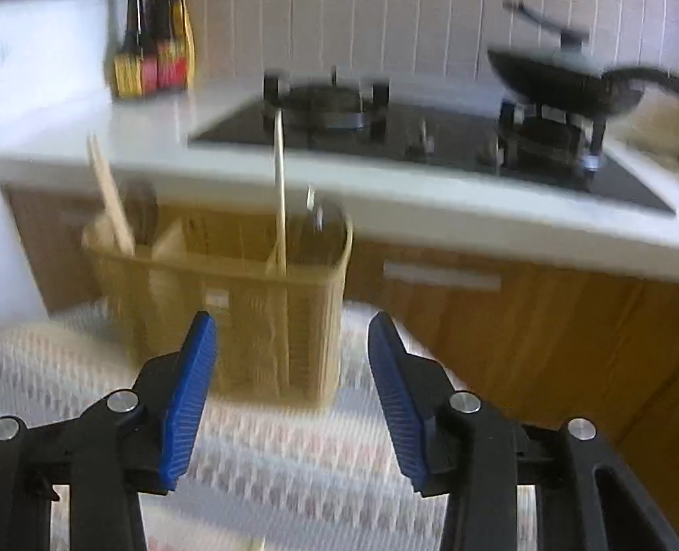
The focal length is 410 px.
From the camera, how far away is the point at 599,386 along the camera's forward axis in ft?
1.809

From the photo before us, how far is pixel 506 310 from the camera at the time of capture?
19.32 inches

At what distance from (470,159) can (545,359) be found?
0.305 metres

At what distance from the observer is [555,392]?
1.869 ft

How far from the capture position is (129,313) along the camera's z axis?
283 mm

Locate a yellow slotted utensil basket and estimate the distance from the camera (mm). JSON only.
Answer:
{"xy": [224, 306], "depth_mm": 253}

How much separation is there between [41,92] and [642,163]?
1.190 m

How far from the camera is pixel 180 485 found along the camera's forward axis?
9.95 inches

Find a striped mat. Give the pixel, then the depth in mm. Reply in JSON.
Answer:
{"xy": [297, 478], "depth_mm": 270}

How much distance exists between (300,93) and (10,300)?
0.647 m

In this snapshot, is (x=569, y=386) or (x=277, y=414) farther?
(x=569, y=386)

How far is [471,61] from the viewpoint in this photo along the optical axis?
0.817 meters

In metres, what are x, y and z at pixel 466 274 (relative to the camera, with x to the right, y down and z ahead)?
(0.149, 0.001, 0.462)

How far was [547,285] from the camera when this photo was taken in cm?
45.8

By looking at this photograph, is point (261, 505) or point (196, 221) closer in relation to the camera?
point (261, 505)

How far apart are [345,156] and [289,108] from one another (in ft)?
0.725

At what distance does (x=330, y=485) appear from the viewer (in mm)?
267

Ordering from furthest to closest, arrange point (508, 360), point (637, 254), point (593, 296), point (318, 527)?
point (508, 360)
point (593, 296)
point (637, 254)
point (318, 527)

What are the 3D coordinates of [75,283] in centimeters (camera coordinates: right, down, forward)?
(-44.7, 2.5, 59.6)
